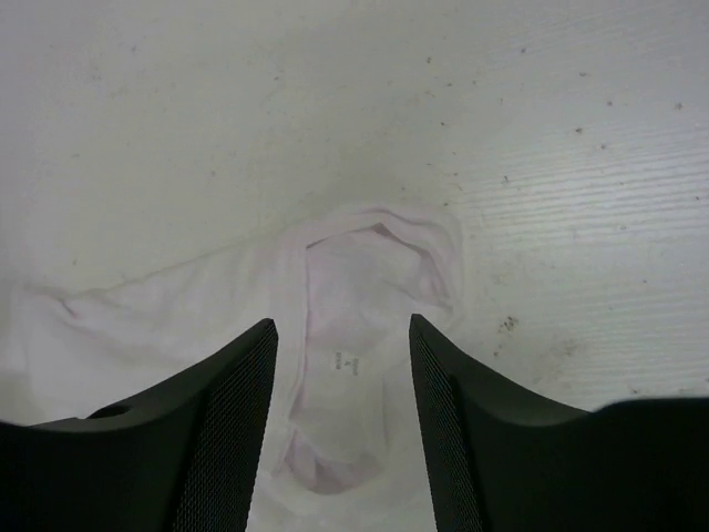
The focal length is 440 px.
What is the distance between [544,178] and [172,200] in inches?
9.91

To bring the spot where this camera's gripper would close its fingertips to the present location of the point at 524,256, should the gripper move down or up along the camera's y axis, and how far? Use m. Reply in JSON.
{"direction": "up", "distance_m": 0.026}

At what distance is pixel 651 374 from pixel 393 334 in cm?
13.4

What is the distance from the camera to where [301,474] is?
10.94 inches

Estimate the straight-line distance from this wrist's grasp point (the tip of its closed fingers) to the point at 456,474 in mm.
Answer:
73

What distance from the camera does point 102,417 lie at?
0.072 meters

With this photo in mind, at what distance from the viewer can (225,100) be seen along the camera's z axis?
306 millimetres

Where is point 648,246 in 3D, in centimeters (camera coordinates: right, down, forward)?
(14.7, -1.2, 21.7)

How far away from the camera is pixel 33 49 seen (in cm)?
37.6

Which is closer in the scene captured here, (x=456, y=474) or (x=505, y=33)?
(x=456, y=474)

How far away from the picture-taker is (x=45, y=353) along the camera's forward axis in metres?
0.360

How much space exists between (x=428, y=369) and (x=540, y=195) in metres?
0.159

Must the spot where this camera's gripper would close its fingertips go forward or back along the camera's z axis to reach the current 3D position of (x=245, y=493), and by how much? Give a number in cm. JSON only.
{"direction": "back", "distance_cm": 4.0}

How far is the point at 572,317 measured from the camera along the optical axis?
22.8 cm

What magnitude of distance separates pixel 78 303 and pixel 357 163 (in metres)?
0.256

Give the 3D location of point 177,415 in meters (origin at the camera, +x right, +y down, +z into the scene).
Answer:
(-0.030, 0.024, 0.073)

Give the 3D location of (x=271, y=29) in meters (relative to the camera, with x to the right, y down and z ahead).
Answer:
(-0.058, -0.164, 0.295)

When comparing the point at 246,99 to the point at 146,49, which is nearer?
the point at 246,99

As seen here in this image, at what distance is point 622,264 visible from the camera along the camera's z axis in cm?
22.1

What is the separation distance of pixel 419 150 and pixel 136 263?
0.226 meters

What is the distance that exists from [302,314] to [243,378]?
0.564ft

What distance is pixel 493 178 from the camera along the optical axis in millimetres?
243

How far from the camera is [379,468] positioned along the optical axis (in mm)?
261

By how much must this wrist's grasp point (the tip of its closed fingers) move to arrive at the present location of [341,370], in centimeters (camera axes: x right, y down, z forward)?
(-0.4, 4.3, 12.2)

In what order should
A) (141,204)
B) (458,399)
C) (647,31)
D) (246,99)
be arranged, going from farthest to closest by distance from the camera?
(141,204) → (246,99) → (647,31) → (458,399)

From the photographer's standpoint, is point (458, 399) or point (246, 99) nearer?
point (458, 399)

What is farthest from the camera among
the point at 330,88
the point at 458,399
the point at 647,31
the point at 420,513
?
the point at 330,88
